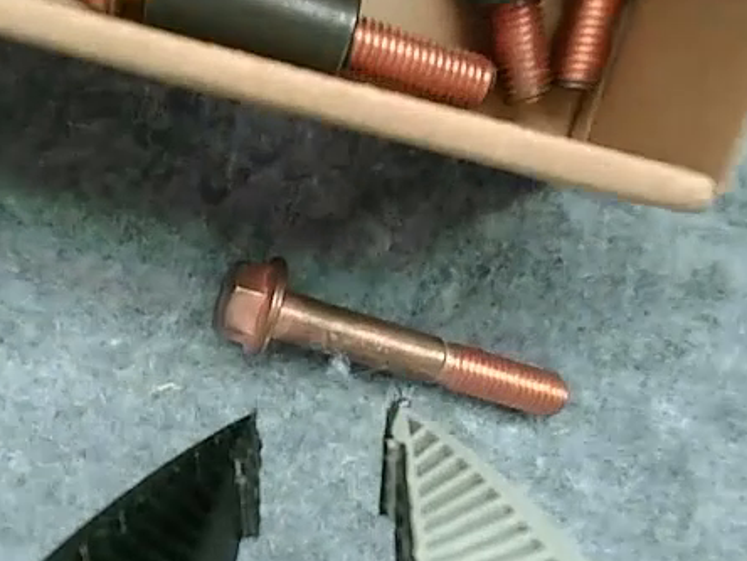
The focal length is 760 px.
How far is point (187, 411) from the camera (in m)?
0.159
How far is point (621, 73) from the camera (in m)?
0.135
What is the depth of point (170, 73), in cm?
9.4
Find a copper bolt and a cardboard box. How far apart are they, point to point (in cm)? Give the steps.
Copper bolt: at (258, 310), depth ≈ 13.9 cm
Cardboard box: at (655, 137), depth ≈ 12.2 cm
Gap across the image ≈ 7.0 cm
Depth gap = 13.9 − 12.2 = 1.7 cm
Straight-line distance = √(gap across the image² + depth gap²) = √(7.0² + 1.7²) = 7.2 cm
